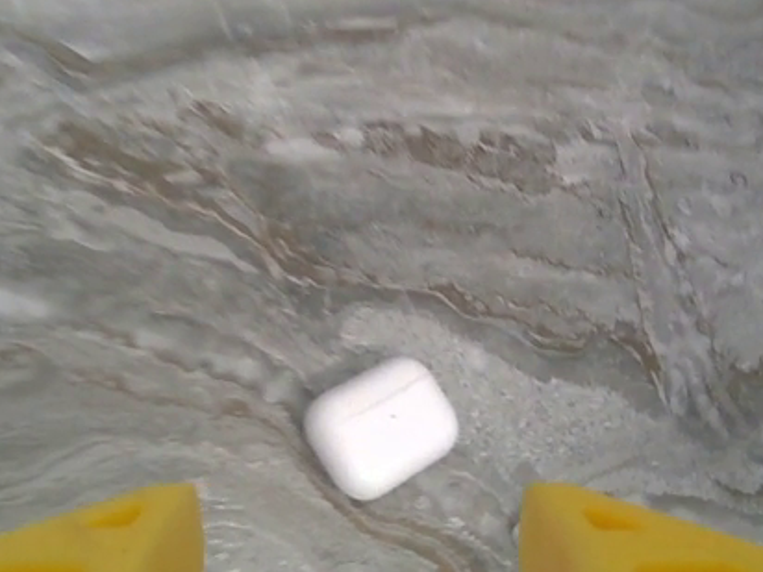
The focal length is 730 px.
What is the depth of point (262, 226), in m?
0.338
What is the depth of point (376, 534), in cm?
27.7
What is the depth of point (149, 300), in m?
0.301
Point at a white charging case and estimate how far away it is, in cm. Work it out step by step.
Position in the image: (375, 430)
Endpoints: (323, 463), (439, 390)
Apparent size = sqrt((439 - 323)^2 + (463 - 390)^2) = 137 px
Physical size ≈ 5.6 cm
Distance = focal length * physical size / apparent size = 730 * 5.6 / 137 = 29.8 cm
